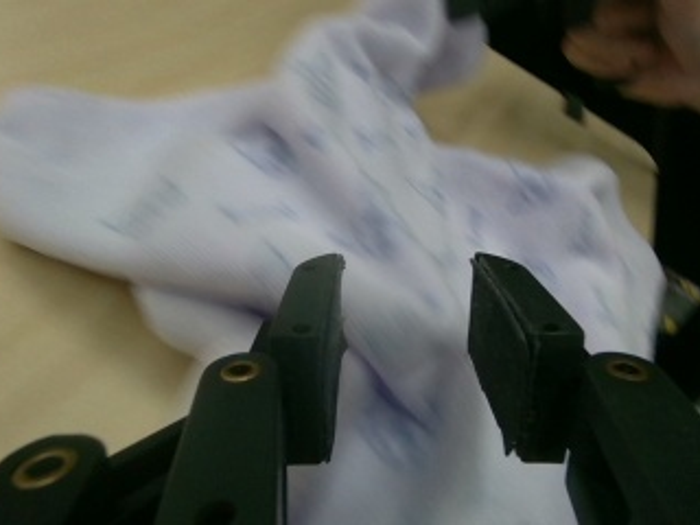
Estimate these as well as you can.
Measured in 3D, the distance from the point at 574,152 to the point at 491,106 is 74 millimetres.
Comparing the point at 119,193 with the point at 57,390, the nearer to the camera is the point at 57,390.
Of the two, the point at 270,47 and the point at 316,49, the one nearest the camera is the point at 316,49.
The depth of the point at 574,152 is 365 millimetres.
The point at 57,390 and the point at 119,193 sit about 72 millimetres from each other.
